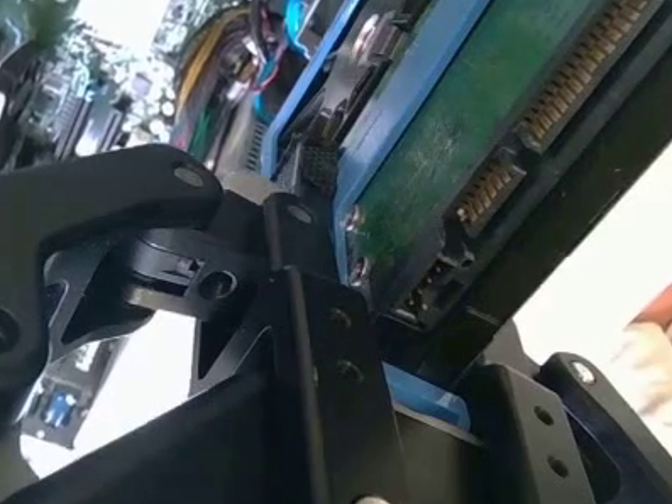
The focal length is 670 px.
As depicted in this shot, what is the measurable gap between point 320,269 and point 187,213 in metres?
0.023

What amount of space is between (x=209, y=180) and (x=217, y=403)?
0.043m

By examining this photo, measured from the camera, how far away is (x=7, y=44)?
393 millimetres

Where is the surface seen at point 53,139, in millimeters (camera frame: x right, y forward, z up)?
(-184, 433, 73)

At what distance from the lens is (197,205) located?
0.337 feet

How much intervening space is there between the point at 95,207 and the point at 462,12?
67mm

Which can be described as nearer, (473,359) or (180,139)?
(473,359)

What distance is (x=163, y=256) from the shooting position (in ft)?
0.337

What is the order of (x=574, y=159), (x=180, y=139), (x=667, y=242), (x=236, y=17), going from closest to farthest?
(x=574, y=159) → (x=236, y=17) → (x=180, y=139) → (x=667, y=242)

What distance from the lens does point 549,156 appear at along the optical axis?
0.299ft

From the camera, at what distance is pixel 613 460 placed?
0.350 feet

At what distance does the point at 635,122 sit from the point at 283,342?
0.053m

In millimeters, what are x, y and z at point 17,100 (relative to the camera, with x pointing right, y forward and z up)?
(-180, 374, 86)

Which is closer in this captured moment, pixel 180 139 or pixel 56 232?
pixel 56 232

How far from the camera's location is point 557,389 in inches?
4.62

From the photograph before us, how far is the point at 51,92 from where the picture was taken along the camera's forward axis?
0.415 m

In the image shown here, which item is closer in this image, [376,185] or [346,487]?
[346,487]

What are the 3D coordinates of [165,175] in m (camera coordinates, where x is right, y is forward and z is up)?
(-0.026, 0.103, 0.012)

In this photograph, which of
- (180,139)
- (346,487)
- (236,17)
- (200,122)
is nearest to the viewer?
(346,487)

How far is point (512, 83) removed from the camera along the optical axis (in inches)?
3.79

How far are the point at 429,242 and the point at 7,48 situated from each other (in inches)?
14.90

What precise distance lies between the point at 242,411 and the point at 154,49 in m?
0.364

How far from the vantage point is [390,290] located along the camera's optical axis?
108 mm
